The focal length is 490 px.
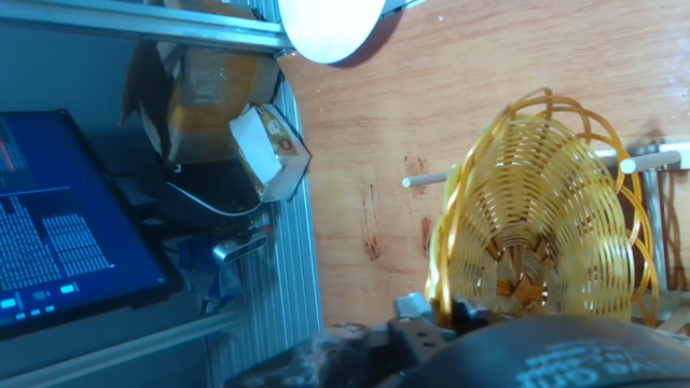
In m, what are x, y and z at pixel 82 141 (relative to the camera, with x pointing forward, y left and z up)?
(0.850, 0.467, 0.096)

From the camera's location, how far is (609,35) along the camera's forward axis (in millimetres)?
384

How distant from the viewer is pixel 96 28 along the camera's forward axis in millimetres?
488

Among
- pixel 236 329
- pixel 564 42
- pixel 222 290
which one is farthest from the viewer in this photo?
pixel 236 329

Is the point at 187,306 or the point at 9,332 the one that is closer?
the point at 9,332

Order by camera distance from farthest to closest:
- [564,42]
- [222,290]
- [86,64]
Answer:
[86,64] → [222,290] → [564,42]

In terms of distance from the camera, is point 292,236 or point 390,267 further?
point 292,236

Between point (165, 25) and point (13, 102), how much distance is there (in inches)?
21.44

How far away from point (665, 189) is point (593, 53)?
120 mm

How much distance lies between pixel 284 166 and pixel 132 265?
23.0 cm

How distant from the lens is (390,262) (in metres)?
0.587

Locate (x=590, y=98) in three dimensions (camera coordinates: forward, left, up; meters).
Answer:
(0.401, -0.194, 0.081)

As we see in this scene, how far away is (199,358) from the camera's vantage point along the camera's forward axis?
101.6cm

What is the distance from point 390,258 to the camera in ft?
1.924

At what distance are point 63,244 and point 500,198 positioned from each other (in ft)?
1.859

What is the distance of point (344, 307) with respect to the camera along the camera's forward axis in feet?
2.170

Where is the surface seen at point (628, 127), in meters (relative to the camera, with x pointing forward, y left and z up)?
(0.383, -0.215, 0.054)

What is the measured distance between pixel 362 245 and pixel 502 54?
28.5cm

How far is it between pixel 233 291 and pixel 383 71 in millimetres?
480

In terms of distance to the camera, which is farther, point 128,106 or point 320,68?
point 128,106

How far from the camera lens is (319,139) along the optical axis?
2.151 ft

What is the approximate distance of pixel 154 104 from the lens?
691 mm

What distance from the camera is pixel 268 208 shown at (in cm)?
76.9
